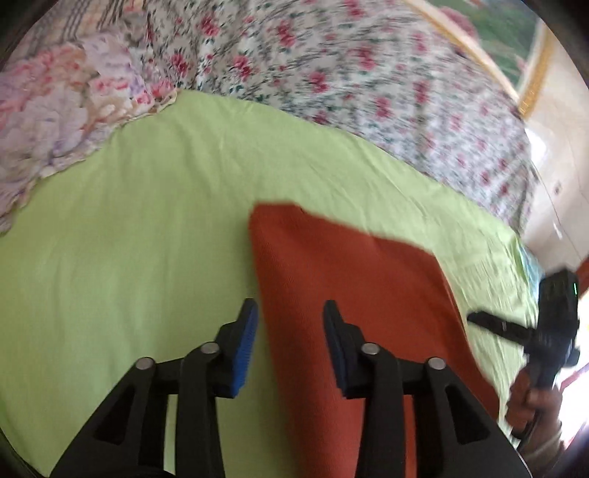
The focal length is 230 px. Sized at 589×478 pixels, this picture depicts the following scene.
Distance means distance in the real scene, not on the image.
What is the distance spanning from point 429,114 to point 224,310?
20.91 inches

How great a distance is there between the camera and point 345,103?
14.80 inches

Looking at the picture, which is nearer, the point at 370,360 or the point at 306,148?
the point at 370,360

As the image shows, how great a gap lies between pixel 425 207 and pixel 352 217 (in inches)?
8.97

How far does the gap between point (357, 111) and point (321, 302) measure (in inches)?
15.66

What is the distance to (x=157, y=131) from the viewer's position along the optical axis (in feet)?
0.908

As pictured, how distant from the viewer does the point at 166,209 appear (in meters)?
0.222

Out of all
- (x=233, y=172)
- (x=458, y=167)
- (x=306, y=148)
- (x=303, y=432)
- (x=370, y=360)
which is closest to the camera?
(x=370, y=360)

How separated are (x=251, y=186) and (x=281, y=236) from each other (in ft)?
0.360

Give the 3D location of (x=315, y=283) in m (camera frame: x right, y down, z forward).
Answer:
(0.021, 0.029, 0.184)

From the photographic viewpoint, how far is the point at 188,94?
0.327m

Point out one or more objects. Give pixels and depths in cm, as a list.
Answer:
- rust-red garment (350,294): 19.5 cm
- green sheet (147,221): 20.6 cm

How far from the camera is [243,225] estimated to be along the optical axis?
0.246 m

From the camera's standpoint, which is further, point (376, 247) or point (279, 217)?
point (376, 247)

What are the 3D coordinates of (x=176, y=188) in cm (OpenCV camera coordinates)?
(-13.6, -7.1, 24.1)

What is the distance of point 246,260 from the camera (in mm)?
223

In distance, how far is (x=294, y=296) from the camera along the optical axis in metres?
0.169

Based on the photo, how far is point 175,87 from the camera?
1.081ft
